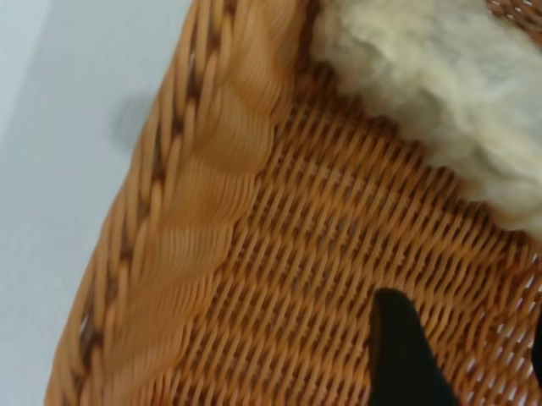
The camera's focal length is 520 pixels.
Estimate how far pixel (291, 215) lies from pixel (80, 150) in the physical scene. Measure in inches. A rough figure will do. Answer: 4 inches
How far is pixel (443, 325) from me, looking through this camera? Measure in inches. A rough figure will do. Answer: 10 inches
Along the viewing direction, how far away is pixel (64, 70)? Measure in inches. A rough figure will do. Answer: 9 inches
How far away does pixel (362, 236) sit from the point where this was shot? Measure in inches. A rough figure will do. Answer: 10 inches
